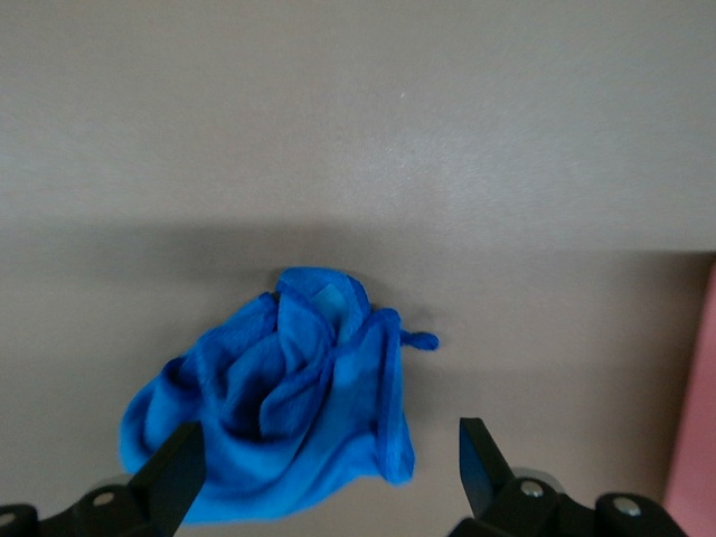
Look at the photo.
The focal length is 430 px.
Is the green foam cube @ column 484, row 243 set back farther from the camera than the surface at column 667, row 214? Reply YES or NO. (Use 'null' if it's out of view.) null
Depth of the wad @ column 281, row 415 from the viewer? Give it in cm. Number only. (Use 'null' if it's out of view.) 17.5
